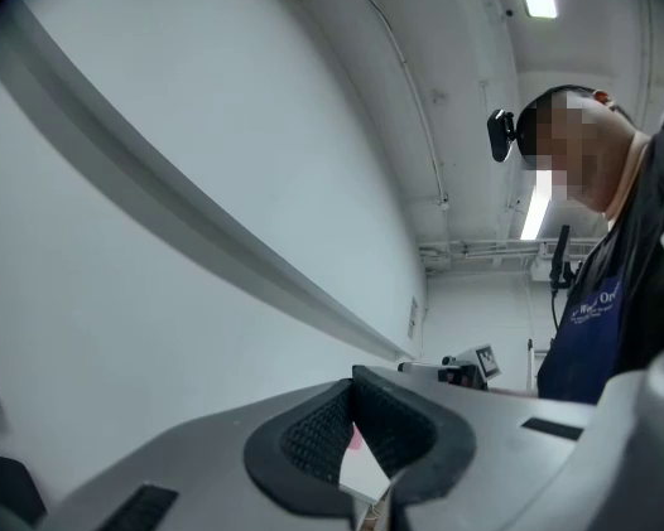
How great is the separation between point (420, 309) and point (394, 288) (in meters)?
1.381

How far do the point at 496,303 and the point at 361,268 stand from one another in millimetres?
2791

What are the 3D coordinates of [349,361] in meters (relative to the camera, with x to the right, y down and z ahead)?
(0.127, 0.760, 1.401)

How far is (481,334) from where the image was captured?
7.710 feet

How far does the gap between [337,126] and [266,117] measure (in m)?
0.592

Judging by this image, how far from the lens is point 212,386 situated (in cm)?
60.6

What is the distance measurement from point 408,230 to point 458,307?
1.687 m

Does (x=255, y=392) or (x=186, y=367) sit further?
(x=255, y=392)

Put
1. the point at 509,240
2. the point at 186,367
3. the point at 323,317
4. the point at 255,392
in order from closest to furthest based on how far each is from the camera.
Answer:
the point at 186,367 → the point at 255,392 → the point at 323,317 → the point at 509,240

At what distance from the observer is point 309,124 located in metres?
0.893

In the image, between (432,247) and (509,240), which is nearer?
(509,240)

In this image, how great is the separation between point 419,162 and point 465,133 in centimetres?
56.4

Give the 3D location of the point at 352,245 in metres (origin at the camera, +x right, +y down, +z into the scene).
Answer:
(0.129, -0.127, 1.185)

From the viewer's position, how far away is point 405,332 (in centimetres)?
210.5

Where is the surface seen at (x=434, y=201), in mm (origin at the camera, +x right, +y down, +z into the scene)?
(1170, -758, 1972)

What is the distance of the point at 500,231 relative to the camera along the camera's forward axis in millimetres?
2071

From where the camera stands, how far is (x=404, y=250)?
213.9 centimetres

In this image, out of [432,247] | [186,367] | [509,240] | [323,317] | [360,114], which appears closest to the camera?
[186,367]

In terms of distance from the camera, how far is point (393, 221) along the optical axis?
1843 mm

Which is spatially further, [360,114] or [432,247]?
[432,247]

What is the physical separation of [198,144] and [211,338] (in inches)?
26.42

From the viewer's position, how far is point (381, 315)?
1.519m

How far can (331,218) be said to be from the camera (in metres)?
1.019
